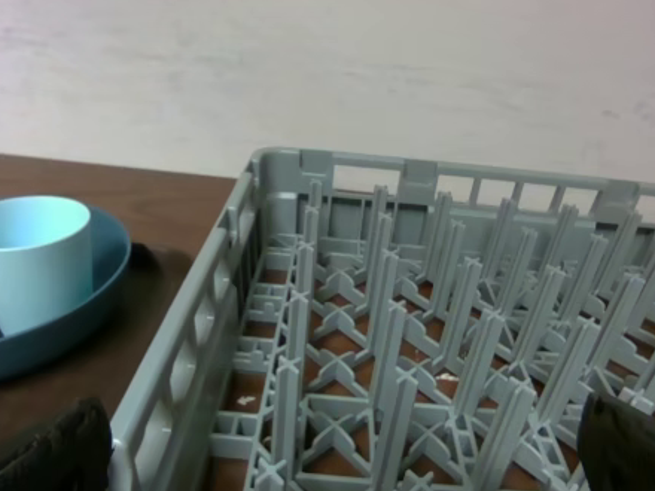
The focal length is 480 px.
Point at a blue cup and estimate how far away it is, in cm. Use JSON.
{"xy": [21, 235], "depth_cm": 32.2}
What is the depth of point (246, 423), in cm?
27.6
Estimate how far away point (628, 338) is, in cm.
40.0
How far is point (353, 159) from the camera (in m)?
0.434
